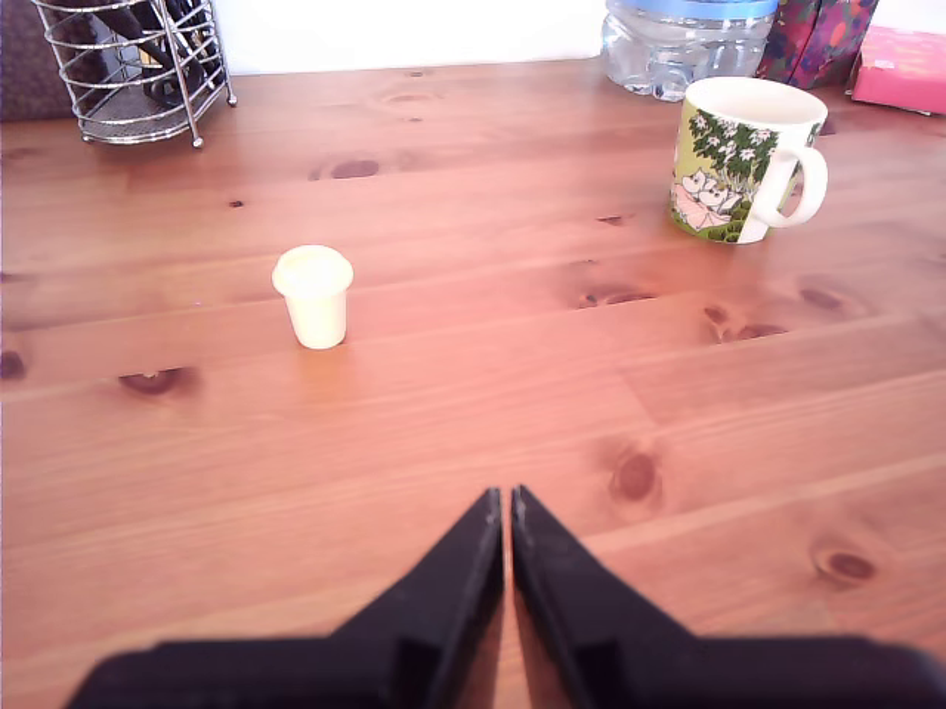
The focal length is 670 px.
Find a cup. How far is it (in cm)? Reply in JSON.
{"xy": [747, 136], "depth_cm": 39.0}
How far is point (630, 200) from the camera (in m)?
0.455
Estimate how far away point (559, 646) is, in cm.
7.6
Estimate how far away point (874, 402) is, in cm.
31.6
